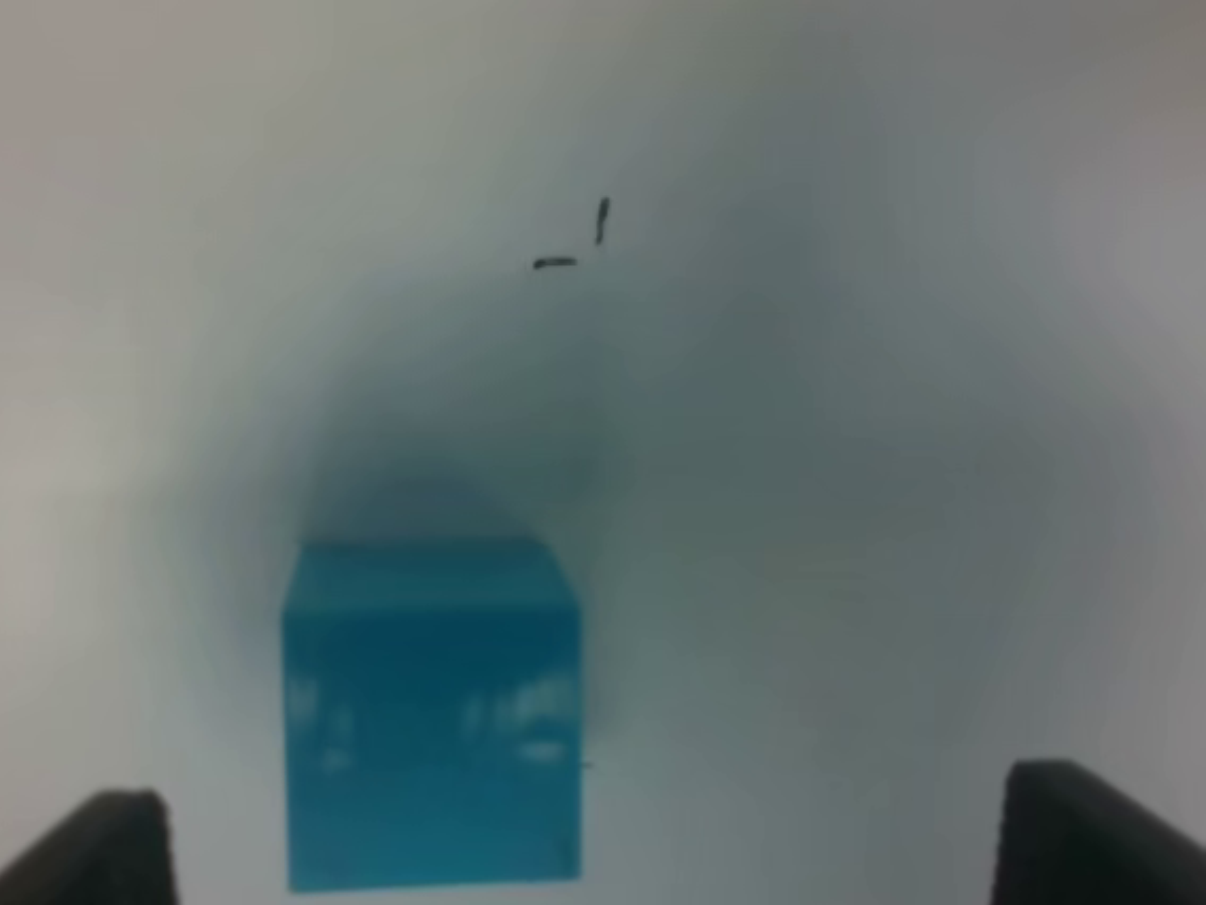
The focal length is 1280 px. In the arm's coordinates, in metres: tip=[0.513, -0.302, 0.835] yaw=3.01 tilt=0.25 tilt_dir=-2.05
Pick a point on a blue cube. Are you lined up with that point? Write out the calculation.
Blue cube: pixel (434, 712)
Spot straight below the gripper: (521, 685)
Gap right in the picture: about -0.012 m
Gap up in the picture: about -0.004 m
Picture right, in the arm's axes = (cos(yaw), sin(yaw)) = (cos(3.01), sin(3.01)) = (-0.991, 0.131)
Picture up, in the arm's axes = (-sin(yaw), cos(yaw)) = (-0.131, -0.991)
Move = gap right * picture right + gap up * picture up = -0.012 * (-0.991, 0.131) + (-0.004) * (-0.131, -0.991) = (0.012, 0.002) m
New position = tip + move = (0.513, -0.302) + (0.012, 0.002) = (0.525, -0.300) m
Length of the move = sqrt(0.012^2 + 0.002^2) = 0.012 m
Lined up (within 0.02 m)? 0.012 < 0.02, so yes
